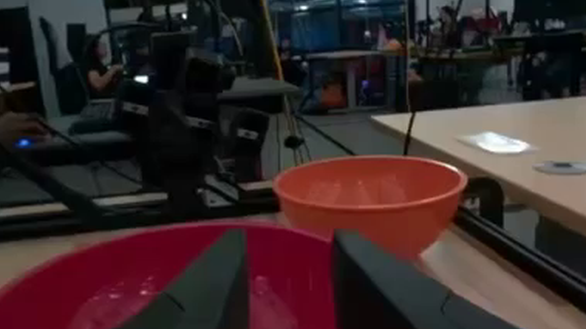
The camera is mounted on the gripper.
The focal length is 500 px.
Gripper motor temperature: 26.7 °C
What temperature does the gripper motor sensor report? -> The gripper motor sensor reports 26.7 °C.
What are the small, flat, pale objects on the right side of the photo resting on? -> A light wood-coloured tabletop
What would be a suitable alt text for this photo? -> A robot gripper's dark fingers in front of a pinkish-red bowl and an orange bowl in a dim, cluttered workspace.
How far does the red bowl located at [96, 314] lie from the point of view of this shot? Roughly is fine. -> Approximately 373 mm
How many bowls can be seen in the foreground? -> There are two bowls in the foreground.
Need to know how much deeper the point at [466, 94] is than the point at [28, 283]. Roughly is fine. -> Approximately 3662 mm
